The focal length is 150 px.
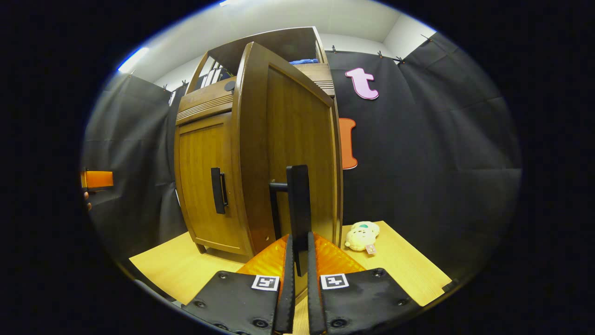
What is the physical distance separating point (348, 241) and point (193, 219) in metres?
0.672

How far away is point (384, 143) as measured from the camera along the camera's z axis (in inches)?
30.94

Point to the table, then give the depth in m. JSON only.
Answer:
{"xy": [399, 265], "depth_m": 0.357}

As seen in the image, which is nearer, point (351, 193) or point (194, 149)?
point (194, 149)

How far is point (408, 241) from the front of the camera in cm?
74.0

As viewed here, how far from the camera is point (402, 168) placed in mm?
770

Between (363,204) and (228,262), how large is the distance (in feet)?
2.698

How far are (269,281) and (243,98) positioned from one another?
182 millimetres

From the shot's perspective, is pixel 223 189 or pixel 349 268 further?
pixel 223 189

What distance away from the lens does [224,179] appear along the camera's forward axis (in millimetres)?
403

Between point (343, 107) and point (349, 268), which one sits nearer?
point (349, 268)

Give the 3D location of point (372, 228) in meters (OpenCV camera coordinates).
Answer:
(0.366, 0.324, 0.626)

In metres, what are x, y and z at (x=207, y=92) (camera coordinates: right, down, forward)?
(-0.324, -0.316, 0.385)

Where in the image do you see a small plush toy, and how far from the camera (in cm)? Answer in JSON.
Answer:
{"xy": [361, 235], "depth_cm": 57.1}

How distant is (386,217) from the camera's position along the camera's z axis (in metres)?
0.818

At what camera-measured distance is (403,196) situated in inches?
30.54

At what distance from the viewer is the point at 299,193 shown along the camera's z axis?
5.24 inches

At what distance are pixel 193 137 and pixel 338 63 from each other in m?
1.058

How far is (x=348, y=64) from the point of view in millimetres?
767
